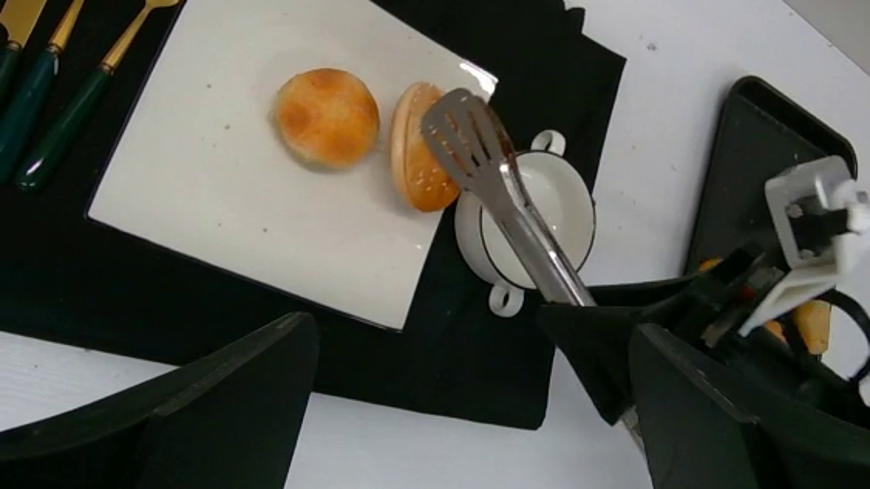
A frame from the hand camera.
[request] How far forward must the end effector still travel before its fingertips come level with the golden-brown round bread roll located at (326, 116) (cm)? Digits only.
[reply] 23.5
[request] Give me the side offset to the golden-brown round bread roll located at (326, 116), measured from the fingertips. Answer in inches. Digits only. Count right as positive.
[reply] -4.1
